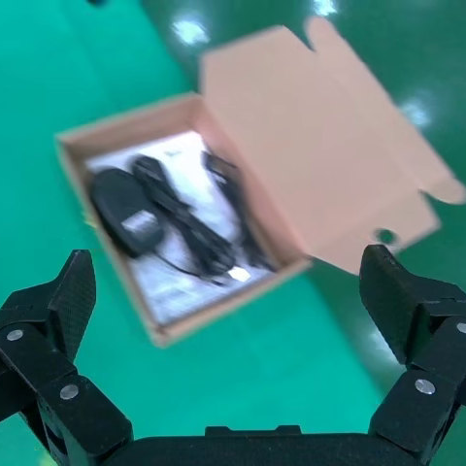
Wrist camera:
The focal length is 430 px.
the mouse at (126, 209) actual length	103 mm
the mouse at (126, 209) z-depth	447 mm
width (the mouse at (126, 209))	55 mm
